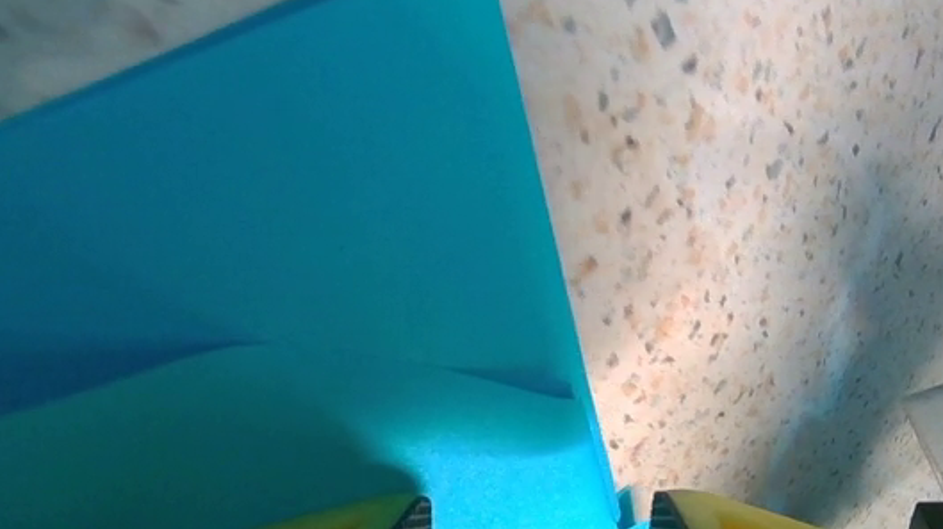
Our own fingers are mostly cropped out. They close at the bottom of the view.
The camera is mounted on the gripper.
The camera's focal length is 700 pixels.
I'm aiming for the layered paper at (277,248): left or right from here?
Left

